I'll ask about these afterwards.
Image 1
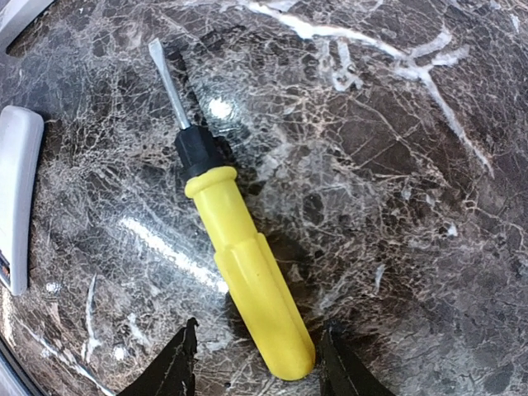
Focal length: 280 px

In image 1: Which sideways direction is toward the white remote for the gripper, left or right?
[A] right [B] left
[B]
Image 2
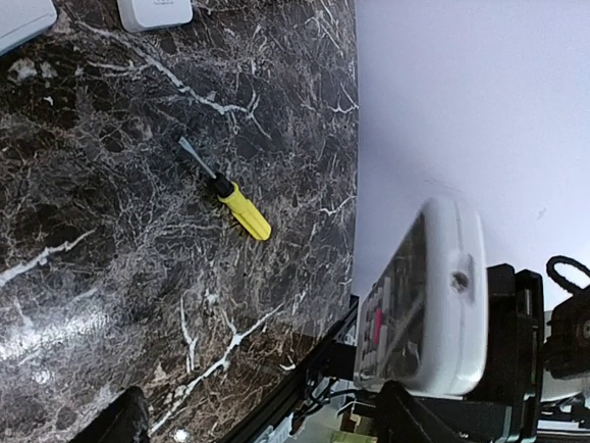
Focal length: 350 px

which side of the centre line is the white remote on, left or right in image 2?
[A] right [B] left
[B]
